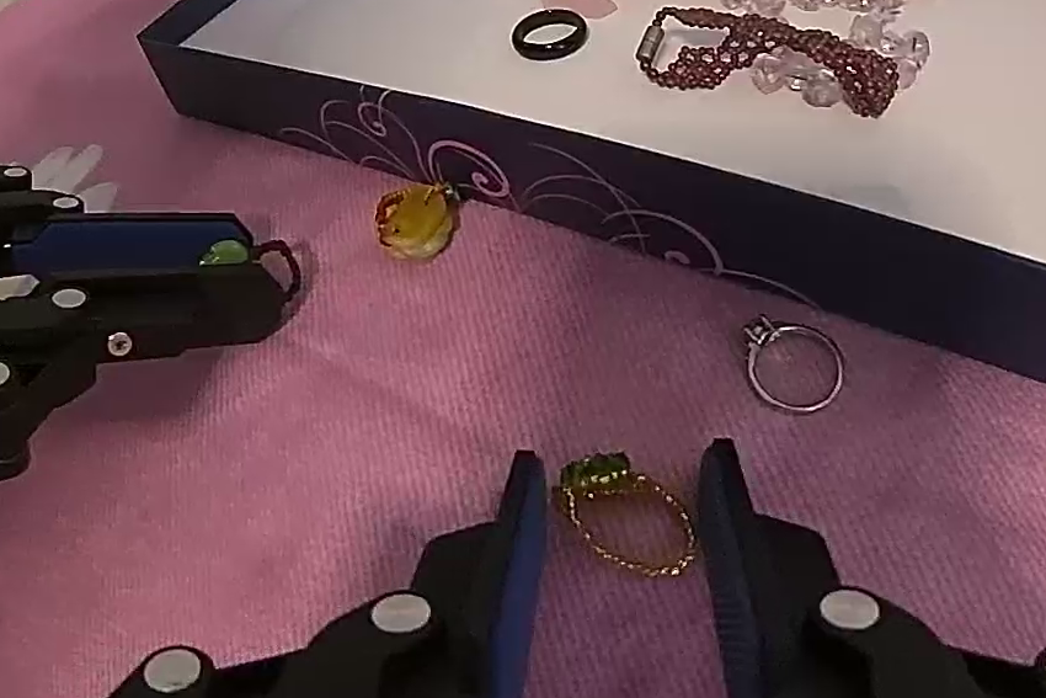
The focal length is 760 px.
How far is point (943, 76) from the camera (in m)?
0.188
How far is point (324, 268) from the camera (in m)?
0.171
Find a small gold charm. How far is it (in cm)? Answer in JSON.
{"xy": [417, 220], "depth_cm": 16.7}
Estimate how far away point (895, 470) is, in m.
0.125
